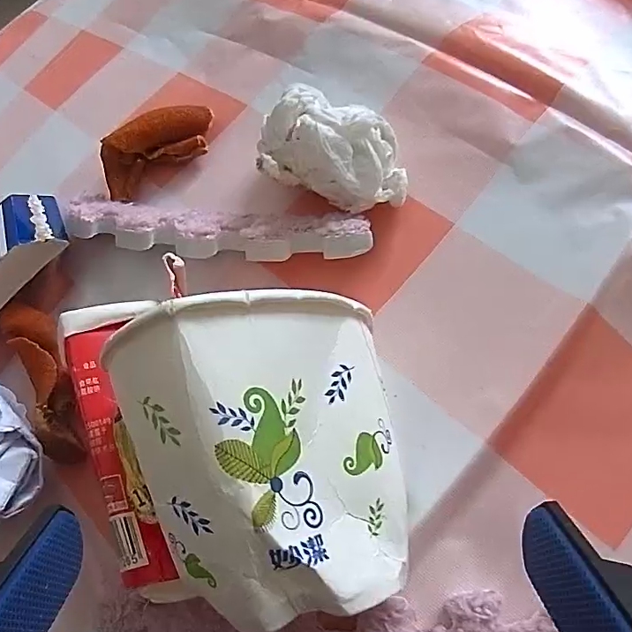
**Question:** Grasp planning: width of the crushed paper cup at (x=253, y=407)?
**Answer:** 65 millimetres

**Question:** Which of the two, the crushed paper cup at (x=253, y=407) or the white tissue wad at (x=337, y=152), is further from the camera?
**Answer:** the white tissue wad

